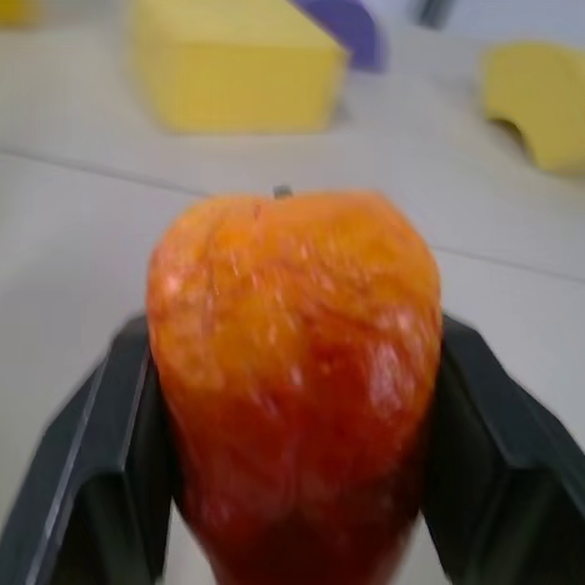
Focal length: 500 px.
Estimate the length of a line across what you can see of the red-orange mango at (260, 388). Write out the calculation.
True size ≈ 3.6 cm
Endpoints: (161, 388), (434, 388)
Apparent size = 434 - 161 = 273 px
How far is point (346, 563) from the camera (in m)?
0.06
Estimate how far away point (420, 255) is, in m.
0.07
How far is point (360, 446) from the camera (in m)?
0.06
